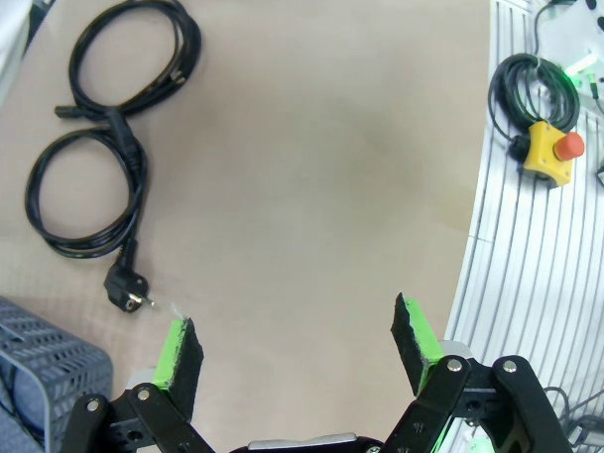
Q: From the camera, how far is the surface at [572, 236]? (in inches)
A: It's roughly 18.7 in from the lens.
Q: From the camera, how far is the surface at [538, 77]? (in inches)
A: It's roughly 19.1 in from the lens.
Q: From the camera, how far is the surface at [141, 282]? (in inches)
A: It's roughly 12.0 in from the lens.
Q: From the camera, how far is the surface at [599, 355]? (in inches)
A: It's roughly 17.8 in from the lens.
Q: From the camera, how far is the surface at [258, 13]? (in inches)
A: It's roughly 13.9 in from the lens.
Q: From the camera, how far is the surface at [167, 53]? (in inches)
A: It's roughly 13.7 in from the lens.
